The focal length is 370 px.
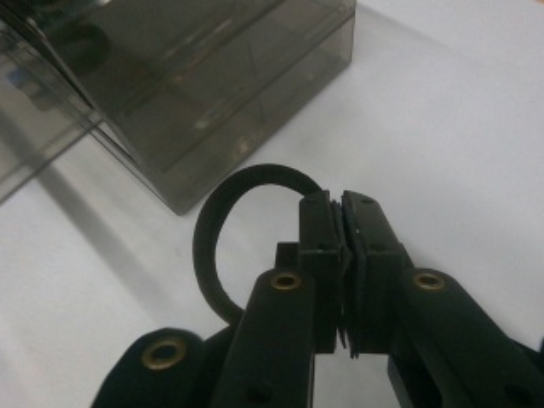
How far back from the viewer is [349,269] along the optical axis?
3.19 inches

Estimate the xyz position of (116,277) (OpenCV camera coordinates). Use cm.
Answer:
(-7.1, 3.4, 17.6)

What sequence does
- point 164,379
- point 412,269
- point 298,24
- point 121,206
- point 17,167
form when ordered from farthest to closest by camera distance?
1. point 17,167
2. point 121,206
3. point 298,24
4. point 412,269
5. point 164,379

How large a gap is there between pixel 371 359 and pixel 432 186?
0.086 meters

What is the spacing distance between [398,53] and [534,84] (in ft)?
0.253

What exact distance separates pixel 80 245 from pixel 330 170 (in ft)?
0.421

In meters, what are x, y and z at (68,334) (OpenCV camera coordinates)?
(-0.088, 0.057, 0.167)

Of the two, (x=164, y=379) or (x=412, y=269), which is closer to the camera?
(x=164, y=379)

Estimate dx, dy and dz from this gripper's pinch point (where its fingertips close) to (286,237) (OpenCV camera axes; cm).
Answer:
(-1.0, 0.9, 6.1)

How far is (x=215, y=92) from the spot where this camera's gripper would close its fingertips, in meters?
0.076

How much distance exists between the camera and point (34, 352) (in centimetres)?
16.5

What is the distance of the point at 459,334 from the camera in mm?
56

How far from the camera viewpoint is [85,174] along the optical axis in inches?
8.13

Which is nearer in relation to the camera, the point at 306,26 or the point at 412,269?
the point at 412,269

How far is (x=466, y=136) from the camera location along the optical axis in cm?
18.4

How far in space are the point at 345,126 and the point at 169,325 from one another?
0.131 m

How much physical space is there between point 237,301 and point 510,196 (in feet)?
0.445

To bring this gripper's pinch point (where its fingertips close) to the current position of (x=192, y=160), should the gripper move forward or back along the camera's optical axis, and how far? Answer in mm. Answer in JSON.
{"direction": "forward", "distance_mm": 54}

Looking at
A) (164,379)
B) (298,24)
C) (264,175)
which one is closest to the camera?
(164,379)

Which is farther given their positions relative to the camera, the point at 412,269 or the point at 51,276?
the point at 51,276

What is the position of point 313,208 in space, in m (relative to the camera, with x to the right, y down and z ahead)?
(0.011, 0.001, 0.095)

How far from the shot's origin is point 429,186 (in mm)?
174

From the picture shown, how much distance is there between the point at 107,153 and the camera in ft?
0.693

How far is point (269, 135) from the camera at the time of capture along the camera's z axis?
198 millimetres

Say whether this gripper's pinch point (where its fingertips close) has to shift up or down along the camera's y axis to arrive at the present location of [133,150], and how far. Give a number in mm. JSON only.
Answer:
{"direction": "up", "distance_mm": 26}

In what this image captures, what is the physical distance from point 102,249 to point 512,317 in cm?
18.5

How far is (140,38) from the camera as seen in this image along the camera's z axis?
0.376ft
